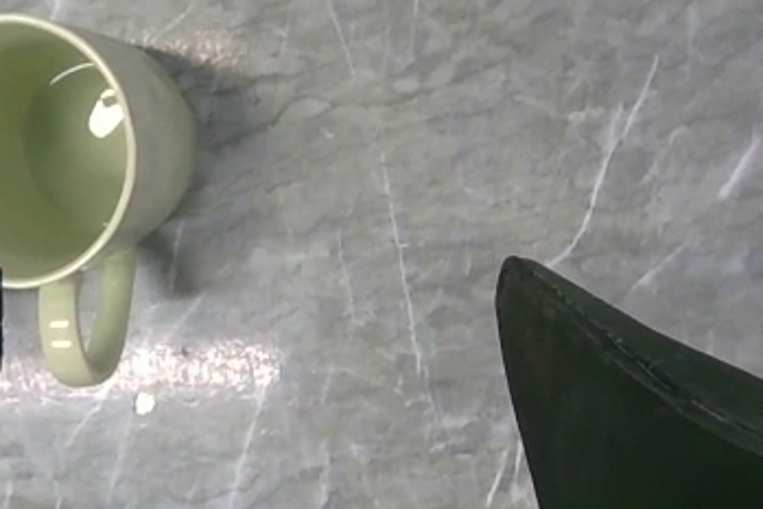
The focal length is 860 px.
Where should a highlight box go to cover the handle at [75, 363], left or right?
Left
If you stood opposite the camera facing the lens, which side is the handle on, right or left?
Right
